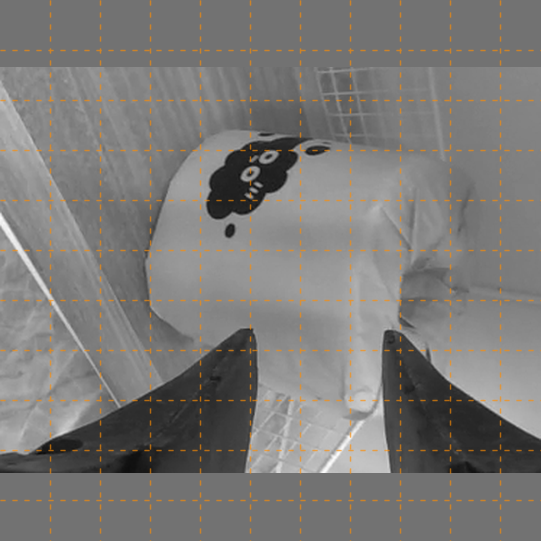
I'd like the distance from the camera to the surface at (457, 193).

Maybe 216 millimeters.

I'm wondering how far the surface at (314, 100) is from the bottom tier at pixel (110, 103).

It's about 135 millimeters.

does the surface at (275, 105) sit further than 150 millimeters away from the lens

Yes.

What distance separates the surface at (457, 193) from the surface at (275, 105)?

approx 130 millimeters

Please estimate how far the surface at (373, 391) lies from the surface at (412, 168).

Around 82 millimeters, point to point.

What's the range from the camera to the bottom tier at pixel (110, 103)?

That's 238 millimeters.

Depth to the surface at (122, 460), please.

About 68 millimeters from the camera.

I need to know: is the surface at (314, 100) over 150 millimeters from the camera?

Yes.

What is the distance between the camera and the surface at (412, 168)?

It's roughly 200 millimeters from the lens.

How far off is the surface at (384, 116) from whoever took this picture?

Roughly 395 millimeters from the viewpoint.

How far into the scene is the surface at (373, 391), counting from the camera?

About 203 millimeters.

